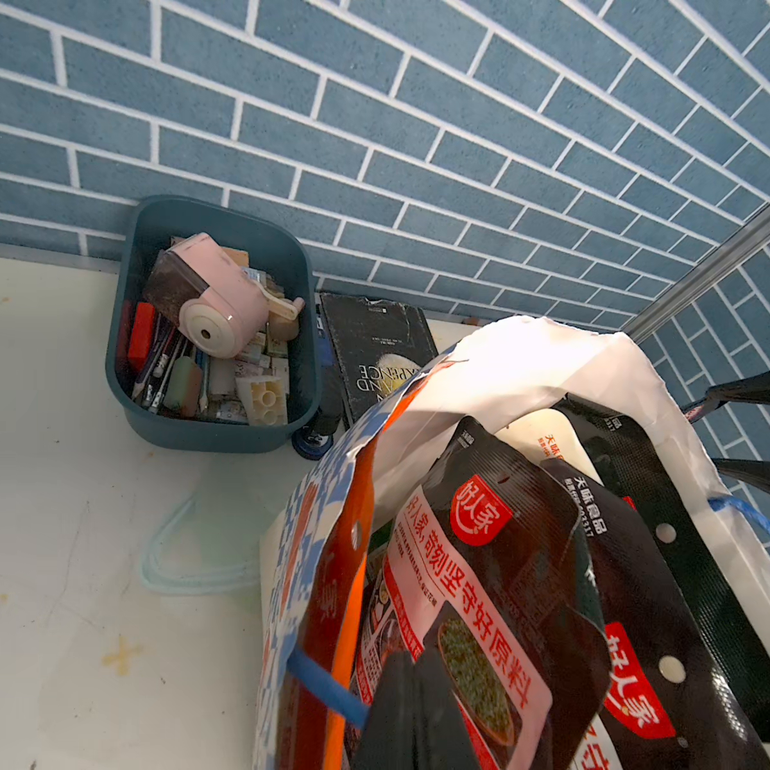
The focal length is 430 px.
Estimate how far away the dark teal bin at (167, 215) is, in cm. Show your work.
True size ~ 24.0 cm
Edges: (201, 450), (238, 213)
Size in the image = sqrt((238 - 201)**2 + (450 - 213)**2) = 240 px
Depth = focal length * true size / size in the image = 430 * 24.0 / 240 = 43.0 cm
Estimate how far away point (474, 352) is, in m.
0.179
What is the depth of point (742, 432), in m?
0.714
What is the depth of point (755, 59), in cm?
45.3
